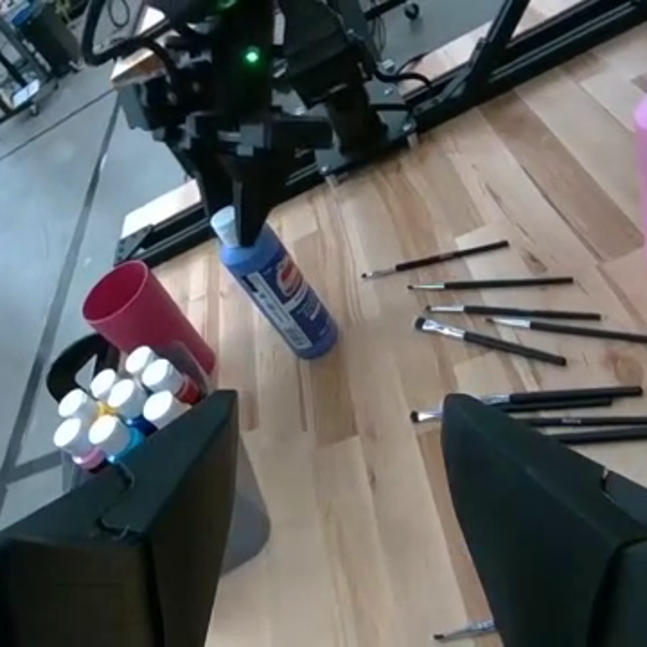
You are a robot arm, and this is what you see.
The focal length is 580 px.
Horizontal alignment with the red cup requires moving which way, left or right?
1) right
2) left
2

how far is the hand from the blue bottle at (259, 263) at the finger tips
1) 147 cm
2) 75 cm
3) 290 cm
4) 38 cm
4

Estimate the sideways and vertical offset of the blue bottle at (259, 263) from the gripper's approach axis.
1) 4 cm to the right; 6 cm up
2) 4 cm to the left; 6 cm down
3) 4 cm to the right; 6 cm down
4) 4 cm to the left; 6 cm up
2

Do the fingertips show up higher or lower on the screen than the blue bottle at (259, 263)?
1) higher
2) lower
2

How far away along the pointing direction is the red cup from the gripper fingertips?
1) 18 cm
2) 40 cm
2

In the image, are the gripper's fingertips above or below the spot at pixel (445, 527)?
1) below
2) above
2

